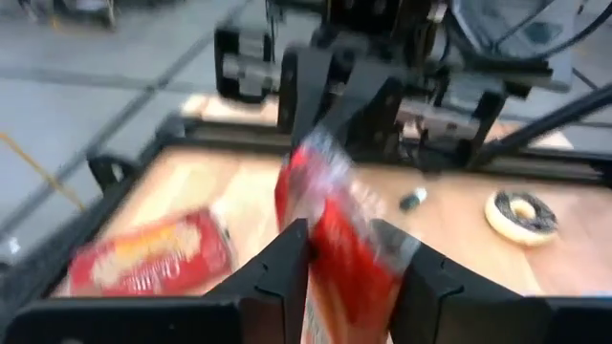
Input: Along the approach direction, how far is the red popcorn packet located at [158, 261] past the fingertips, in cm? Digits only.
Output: 18.6
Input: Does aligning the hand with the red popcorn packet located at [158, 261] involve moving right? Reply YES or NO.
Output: NO
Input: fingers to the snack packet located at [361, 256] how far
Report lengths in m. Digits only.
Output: 0.029
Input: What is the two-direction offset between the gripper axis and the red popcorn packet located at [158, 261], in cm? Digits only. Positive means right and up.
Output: -17.4, -14.7
